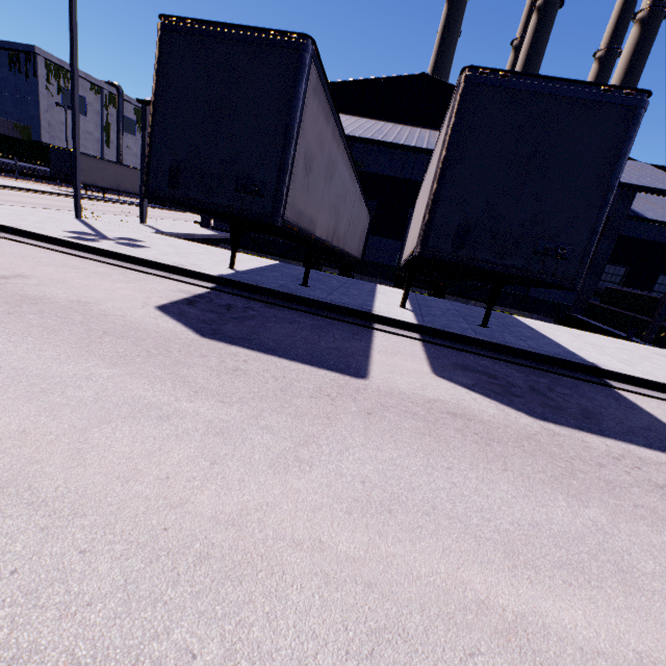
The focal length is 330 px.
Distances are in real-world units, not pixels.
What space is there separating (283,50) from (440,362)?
5763mm

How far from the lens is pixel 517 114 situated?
500cm

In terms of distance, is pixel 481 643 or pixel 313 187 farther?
pixel 313 187

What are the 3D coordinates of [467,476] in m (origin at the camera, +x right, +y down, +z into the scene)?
(1.27, 1.35, 3.15)

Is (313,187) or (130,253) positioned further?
(130,253)

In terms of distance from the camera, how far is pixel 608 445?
4.33m

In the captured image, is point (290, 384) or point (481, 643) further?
point (290, 384)

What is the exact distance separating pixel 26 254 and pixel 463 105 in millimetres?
9530

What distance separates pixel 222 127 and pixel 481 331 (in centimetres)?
706

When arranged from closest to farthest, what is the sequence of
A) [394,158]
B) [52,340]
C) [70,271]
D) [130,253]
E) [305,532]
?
[305,532] → [52,340] → [70,271] → [130,253] → [394,158]

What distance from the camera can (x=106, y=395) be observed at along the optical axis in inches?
126

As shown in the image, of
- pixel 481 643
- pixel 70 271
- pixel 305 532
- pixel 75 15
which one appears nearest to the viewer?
pixel 481 643

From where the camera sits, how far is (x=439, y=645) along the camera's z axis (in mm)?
1749

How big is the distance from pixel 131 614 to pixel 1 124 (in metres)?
63.9

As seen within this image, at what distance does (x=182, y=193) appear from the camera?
585 centimetres

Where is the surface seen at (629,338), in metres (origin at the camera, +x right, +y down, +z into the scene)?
(12.73, 0.25, 14.32)

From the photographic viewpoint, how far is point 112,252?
862 centimetres

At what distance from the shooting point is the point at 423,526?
2.48 metres

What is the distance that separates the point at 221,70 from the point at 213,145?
1.13 m

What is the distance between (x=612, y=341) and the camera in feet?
35.8

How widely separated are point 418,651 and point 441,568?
553mm

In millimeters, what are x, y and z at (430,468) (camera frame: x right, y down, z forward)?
(918, 1281, 3141)

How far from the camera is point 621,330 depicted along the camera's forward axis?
14766mm
